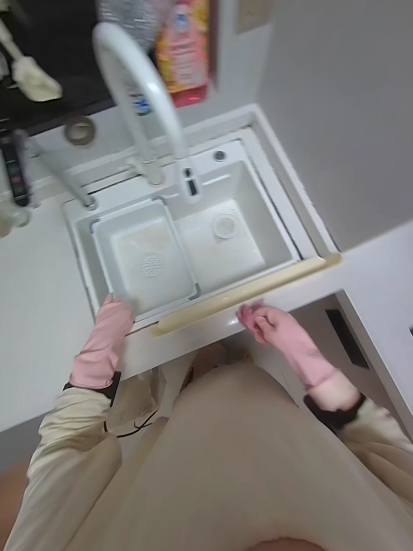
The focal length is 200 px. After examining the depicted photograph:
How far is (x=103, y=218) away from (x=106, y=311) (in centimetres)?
30.4

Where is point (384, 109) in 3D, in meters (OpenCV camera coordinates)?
(0.423, -0.394, 0.478)

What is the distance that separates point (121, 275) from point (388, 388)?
0.833 m

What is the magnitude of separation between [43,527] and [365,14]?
1.031 metres

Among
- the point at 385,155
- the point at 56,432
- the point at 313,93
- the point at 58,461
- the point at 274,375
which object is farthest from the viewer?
the point at 274,375

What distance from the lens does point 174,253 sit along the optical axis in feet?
2.321

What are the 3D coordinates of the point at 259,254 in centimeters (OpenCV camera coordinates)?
(20.8, -8.1, 78.4)

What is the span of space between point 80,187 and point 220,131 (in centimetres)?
45.7

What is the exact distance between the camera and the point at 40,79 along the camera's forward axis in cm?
40.3

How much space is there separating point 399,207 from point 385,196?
0.158ft

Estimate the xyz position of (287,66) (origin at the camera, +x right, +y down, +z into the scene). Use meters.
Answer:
(0.244, -0.634, 0.608)

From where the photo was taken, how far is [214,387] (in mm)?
430

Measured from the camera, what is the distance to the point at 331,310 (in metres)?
0.713

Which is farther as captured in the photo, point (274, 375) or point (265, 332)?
point (274, 375)

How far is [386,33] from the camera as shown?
446 mm

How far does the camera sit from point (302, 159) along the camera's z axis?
672 millimetres

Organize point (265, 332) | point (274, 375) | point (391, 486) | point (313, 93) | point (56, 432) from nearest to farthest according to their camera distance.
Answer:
point (391, 486)
point (56, 432)
point (265, 332)
point (313, 93)
point (274, 375)

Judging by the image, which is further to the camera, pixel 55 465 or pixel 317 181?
pixel 317 181

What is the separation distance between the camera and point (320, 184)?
2.124 feet

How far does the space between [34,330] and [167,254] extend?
0.771 metres

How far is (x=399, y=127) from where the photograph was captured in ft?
1.483

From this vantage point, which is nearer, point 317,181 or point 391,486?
point 391,486

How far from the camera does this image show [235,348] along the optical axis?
1264mm
